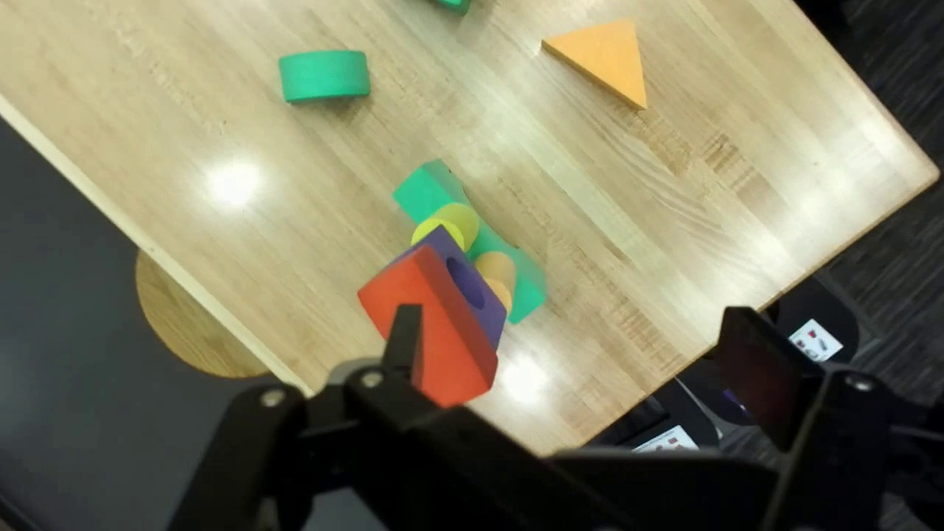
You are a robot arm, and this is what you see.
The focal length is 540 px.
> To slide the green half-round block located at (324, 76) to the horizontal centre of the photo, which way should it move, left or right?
Right
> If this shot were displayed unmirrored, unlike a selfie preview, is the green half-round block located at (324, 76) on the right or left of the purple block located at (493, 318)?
Left
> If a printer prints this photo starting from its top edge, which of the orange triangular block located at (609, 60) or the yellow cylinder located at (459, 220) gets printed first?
The orange triangular block
